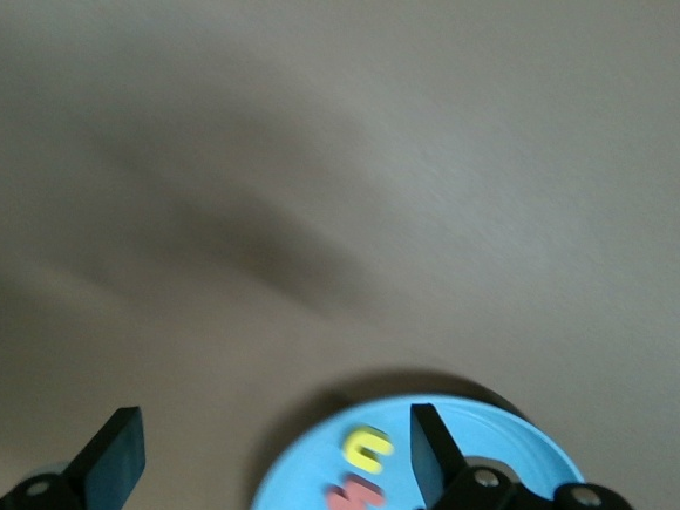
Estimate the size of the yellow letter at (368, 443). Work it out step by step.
True span ≈ 2.5 cm
Edges: (357, 467), (376, 430)
Span in the image = √((376 - 357)² + (467 - 430)²) = 42 px
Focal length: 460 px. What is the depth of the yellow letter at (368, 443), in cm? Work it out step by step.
Depth = focal length · true span / span in the image = 460 · 2.5 / 42 = 27.4 cm
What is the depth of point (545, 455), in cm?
25.2
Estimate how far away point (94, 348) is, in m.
0.26
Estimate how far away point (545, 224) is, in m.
0.24
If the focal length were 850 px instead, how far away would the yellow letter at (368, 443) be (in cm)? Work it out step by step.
Depth = focal length · true span / span in the image = 850 · 2.5 / 42 = 50.6 cm
